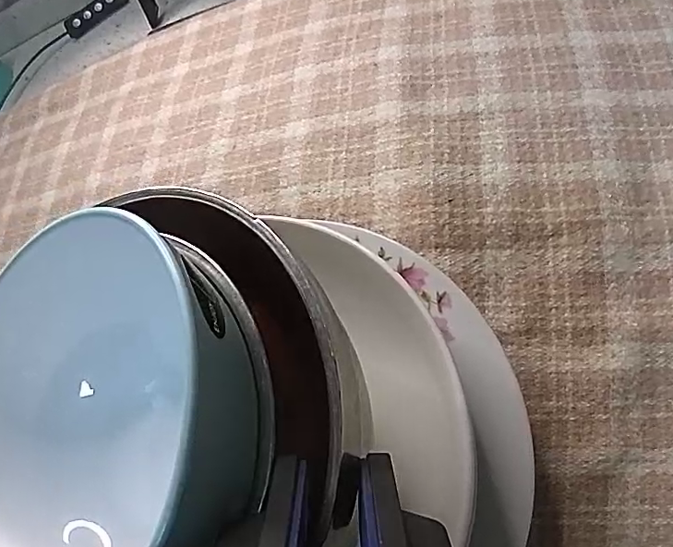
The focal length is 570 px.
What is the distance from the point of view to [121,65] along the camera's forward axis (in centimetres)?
37.9

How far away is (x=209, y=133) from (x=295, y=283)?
0.679 feet

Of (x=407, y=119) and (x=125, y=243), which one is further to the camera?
(x=407, y=119)

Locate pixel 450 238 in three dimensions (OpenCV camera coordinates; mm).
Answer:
(47, -14, 230)

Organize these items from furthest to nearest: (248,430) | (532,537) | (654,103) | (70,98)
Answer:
(70,98) → (654,103) → (532,537) → (248,430)

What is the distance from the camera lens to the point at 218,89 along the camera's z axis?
0.32 m

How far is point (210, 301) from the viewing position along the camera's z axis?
0.12 metres

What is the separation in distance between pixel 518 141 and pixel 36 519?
22.8 cm

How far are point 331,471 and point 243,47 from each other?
0.955 ft

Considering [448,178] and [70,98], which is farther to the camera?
[70,98]

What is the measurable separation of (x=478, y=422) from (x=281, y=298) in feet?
0.26

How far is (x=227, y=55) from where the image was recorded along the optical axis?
13.22 inches

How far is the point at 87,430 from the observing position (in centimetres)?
13.6

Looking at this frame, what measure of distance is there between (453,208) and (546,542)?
0.449 ft

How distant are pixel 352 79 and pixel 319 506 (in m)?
0.23

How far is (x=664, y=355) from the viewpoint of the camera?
0.18 meters

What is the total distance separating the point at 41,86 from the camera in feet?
1.59

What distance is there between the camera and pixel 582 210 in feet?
0.70

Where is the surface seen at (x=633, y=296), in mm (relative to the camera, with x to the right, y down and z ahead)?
(112, 7, 195)

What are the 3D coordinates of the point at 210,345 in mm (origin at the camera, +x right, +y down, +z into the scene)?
(-24, 13, 106)

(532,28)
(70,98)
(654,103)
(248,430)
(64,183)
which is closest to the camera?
(248,430)

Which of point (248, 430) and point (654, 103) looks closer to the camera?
point (248, 430)

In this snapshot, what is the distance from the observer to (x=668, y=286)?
19.1cm
